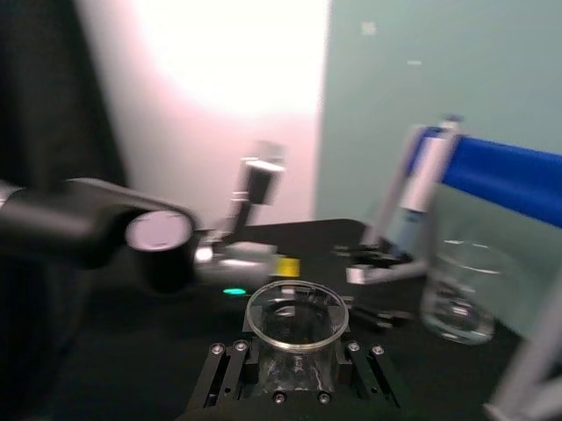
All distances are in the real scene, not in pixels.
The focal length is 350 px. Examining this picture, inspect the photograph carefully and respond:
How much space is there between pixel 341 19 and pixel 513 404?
0.901 metres

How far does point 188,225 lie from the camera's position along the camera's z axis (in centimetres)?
37.0

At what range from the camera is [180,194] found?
3.480ft

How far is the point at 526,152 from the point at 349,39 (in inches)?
24.48

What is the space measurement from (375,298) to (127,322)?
1.243ft

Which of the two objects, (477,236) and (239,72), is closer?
(477,236)

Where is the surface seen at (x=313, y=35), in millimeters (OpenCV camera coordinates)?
(97, -498, 975)

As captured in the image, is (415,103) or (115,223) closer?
(115,223)

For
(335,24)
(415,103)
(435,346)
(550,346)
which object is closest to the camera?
(550,346)

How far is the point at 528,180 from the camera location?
1.232 feet

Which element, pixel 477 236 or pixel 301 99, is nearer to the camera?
pixel 477 236

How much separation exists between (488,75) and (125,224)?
55.3 centimetres

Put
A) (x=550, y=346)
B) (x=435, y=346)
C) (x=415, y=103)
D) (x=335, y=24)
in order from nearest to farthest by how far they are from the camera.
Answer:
(x=550, y=346), (x=435, y=346), (x=415, y=103), (x=335, y=24)

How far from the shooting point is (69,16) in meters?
0.721

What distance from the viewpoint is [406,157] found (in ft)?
1.746

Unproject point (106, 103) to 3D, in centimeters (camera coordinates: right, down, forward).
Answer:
(-45.1, -28.0, 89.9)

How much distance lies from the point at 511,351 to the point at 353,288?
0.277 m

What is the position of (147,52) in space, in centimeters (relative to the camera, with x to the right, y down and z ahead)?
(-34.1, -41.1, 88.7)

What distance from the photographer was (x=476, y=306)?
0.454 metres

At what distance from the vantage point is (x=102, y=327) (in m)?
0.470

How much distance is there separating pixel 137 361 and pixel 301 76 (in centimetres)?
86.4

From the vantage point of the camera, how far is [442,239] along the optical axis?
638 millimetres

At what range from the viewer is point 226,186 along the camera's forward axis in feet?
3.572
